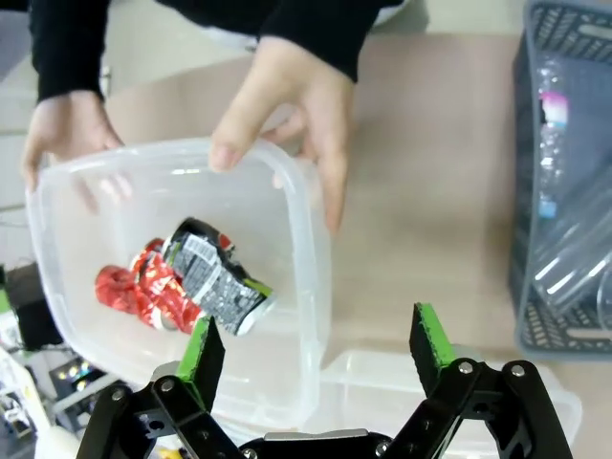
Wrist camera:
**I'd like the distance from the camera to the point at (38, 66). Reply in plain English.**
Roughly 10.2 in from the viewpoint.

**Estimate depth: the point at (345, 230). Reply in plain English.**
It's about 16.3 in away.

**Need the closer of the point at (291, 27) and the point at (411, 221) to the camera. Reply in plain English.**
Pretty sure it's the point at (291, 27).

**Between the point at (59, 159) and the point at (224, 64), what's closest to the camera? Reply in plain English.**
The point at (59, 159) is nearer.

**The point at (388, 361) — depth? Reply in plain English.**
About 16.6 in from the camera.

